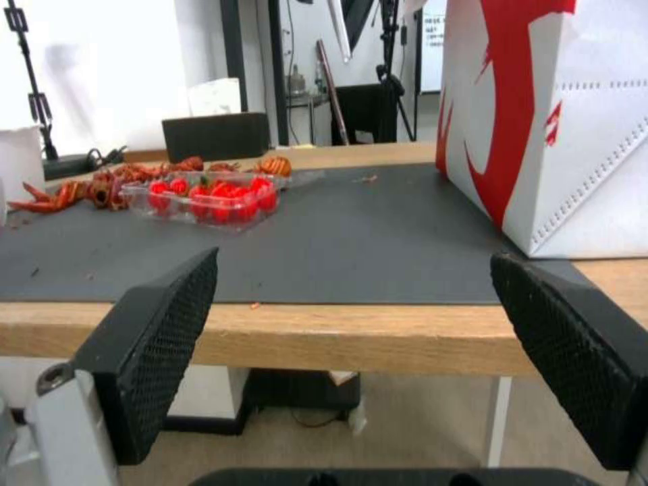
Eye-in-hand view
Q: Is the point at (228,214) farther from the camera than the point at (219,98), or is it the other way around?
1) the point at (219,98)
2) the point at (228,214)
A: 1)
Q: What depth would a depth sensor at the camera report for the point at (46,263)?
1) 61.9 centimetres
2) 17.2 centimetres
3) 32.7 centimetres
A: 3)
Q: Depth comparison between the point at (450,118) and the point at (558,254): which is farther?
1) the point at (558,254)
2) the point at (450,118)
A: 2)
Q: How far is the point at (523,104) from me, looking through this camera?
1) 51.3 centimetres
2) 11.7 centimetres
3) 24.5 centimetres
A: 3)
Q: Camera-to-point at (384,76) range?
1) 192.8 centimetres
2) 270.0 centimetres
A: 1)
